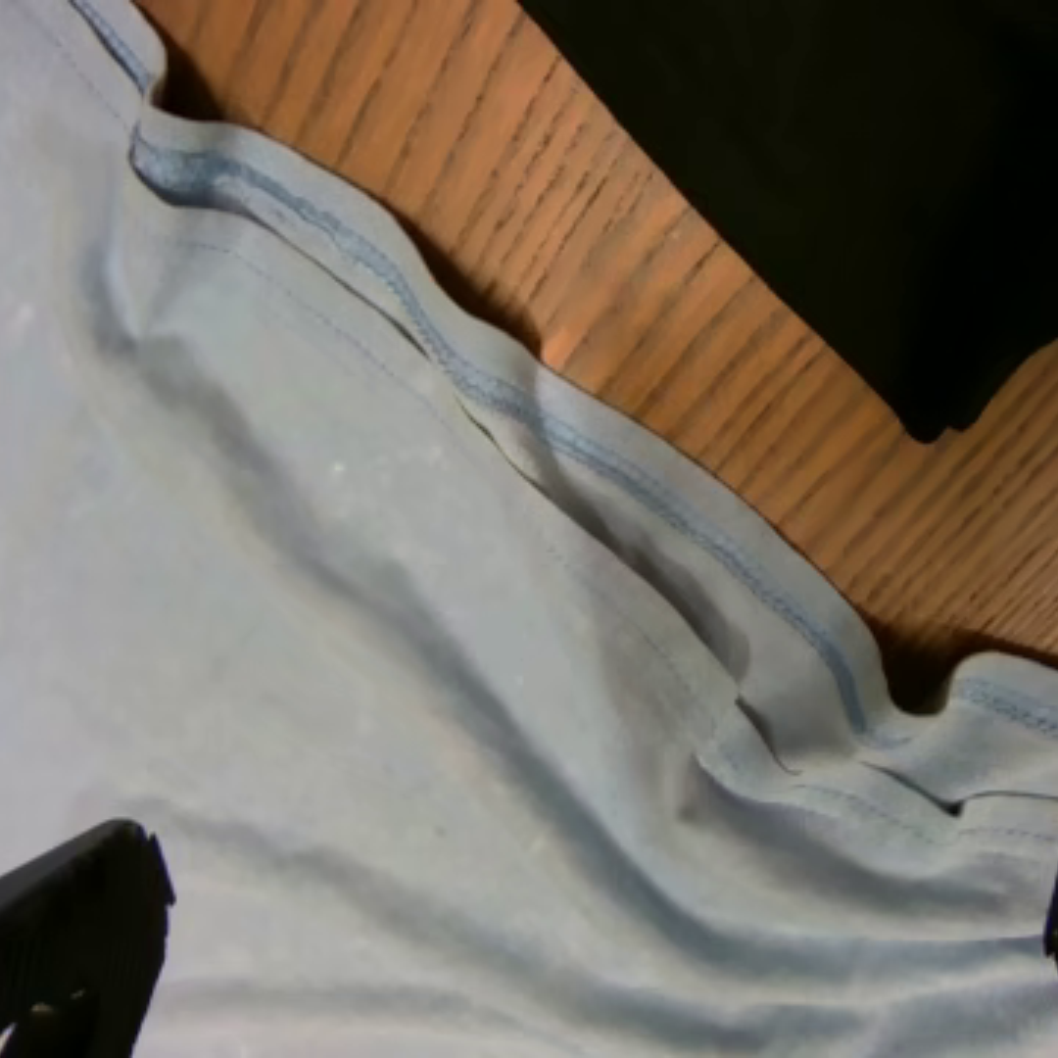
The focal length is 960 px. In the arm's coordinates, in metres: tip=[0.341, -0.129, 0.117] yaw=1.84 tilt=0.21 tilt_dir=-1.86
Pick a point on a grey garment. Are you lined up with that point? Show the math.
Grey garment: pixel (177, 545)
Where the gripper would land: (709, 510)
Gap right in the image: about -0.134 m
Gap up in the image: about -0.018 m
Image right, in the arm's axes = (cos(yaw), sin(yaw)) = (cos(1.84), sin(1.84)) = (-0.266, 0.964)
Image up, in the arm's axes = (-sin(yaw), cos(yaw)) = (-0.964, -0.266)
Move = gap right * image right + gap up * image up = -0.134 * (-0.266, 0.964) + (-0.018) * (-0.964, -0.266) = (0.053, -0.124) m
New position = tip + move = (0.341, -0.129) + (0.053, -0.124) = (0.394, -0.253) m
Distance to move = sqrt(0.053^2 + (-0.124)^2) = 0.135 m
Lined up (within 0.02 m)? 0.135 >= 0.02, so no
